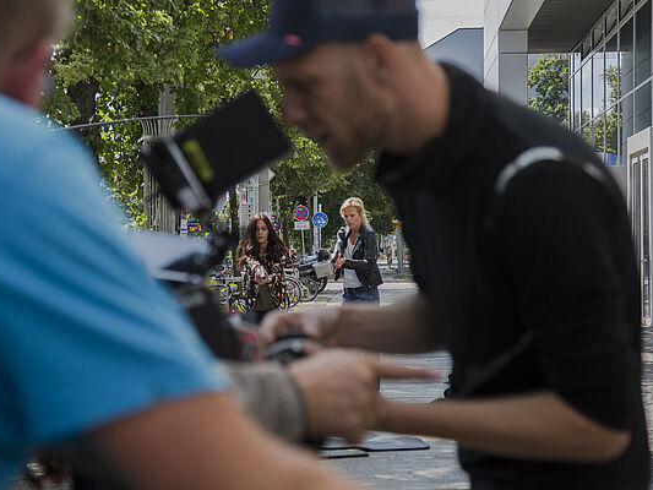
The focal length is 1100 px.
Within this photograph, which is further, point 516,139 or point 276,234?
point 276,234

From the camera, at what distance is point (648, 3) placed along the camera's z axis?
24249 mm

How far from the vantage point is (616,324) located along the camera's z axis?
164cm

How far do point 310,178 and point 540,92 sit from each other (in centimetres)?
1593

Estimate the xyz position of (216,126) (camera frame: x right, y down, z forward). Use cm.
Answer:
(-16, -17, 161)

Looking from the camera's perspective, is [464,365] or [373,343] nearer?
[464,365]

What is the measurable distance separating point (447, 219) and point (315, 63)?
0.35 metres

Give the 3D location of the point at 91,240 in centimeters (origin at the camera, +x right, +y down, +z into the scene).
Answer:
(-19, 0, 88)

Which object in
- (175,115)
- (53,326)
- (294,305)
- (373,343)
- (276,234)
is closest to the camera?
(53,326)

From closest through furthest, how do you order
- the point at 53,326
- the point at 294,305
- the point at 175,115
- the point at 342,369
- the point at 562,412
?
1. the point at 53,326
2. the point at 342,369
3. the point at 562,412
4. the point at 175,115
5. the point at 294,305

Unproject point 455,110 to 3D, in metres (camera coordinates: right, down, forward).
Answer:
(0.21, -0.22, 1.79)

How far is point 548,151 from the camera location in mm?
1678

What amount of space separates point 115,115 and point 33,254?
25565mm

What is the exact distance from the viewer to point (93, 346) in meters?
0.87

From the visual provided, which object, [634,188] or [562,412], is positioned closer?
[562,412]

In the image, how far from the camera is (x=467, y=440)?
68.1 inches

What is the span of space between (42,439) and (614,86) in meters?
28.4

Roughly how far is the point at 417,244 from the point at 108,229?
3.80ft

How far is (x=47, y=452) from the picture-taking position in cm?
103

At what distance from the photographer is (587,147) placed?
1827mm

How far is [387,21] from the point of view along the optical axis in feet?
5.49

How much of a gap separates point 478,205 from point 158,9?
13.0 m

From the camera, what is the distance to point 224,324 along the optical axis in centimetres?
140
